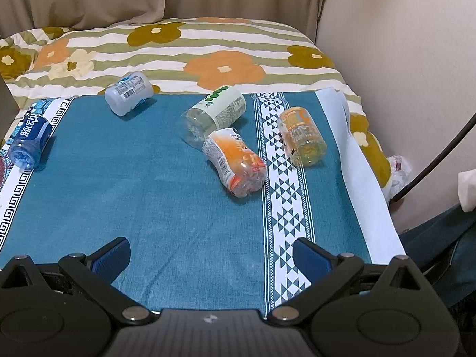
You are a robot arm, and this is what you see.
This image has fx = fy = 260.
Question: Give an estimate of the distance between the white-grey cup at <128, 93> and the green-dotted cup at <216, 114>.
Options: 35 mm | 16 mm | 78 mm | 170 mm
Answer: 170 mm

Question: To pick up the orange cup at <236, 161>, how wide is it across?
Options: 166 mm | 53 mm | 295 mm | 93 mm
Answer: 53 mm

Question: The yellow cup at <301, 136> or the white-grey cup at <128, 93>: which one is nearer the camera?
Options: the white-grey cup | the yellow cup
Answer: the yellow cup

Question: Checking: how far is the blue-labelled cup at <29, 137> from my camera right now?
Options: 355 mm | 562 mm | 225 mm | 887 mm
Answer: 355 mm

